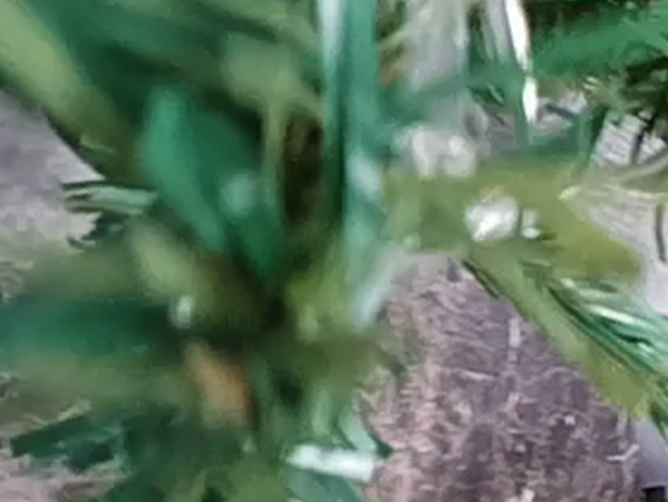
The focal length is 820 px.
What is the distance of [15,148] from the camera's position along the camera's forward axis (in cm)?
18.9

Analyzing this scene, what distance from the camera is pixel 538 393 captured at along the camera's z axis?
0.456m

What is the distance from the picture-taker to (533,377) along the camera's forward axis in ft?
1.500

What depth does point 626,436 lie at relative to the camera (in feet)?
1.987

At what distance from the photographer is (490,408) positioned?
15.70 inches

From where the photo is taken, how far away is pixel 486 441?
38.8 centimetres

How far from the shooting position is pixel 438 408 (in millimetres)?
354
